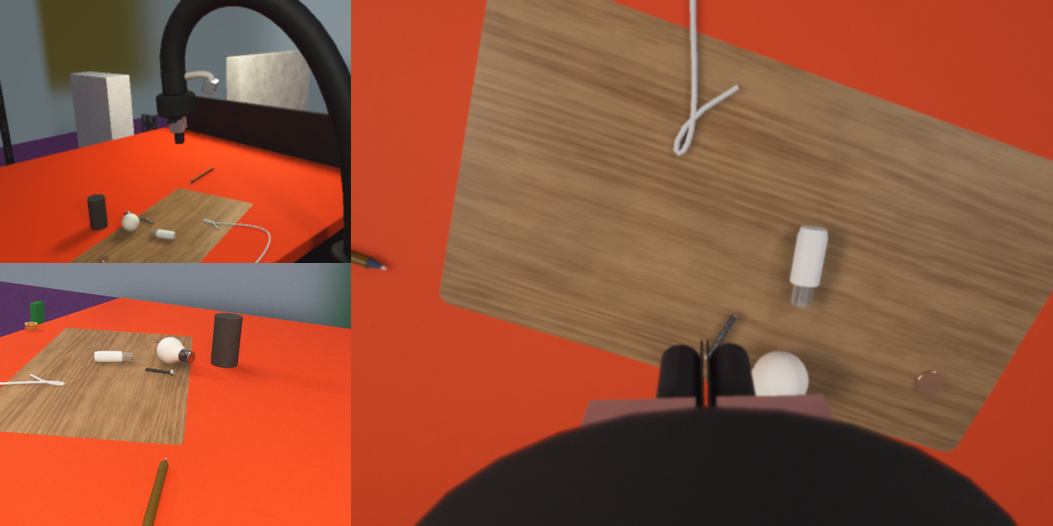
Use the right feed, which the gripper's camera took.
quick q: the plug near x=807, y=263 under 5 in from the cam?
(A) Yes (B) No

(B) No

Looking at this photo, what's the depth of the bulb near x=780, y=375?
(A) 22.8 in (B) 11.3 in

(B) 11.3 in

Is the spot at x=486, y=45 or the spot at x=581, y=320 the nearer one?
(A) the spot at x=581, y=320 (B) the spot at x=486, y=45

(B) the spot at x=486, y=45

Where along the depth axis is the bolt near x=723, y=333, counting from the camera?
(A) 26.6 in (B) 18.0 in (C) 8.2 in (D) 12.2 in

(D) 12.2 in

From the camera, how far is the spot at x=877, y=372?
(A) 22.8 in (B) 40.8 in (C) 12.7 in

(C) 12.7 in

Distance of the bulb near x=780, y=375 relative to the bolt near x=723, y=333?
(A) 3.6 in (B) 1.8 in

(B) 1.8 in

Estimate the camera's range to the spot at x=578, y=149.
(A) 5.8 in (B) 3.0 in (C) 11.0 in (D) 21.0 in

(C) 11.0 in

